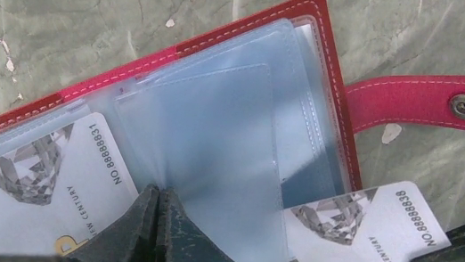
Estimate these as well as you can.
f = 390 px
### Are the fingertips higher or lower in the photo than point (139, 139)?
Lower

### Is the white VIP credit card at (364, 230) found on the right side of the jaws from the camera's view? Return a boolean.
True

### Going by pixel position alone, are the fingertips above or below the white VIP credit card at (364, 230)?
Above

